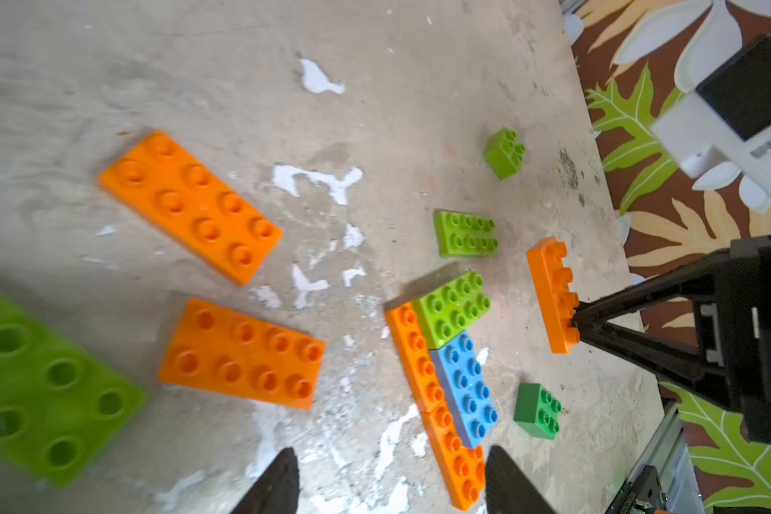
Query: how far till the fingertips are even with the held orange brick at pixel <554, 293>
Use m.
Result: 0.111 m.
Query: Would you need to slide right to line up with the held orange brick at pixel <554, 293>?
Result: Yes.
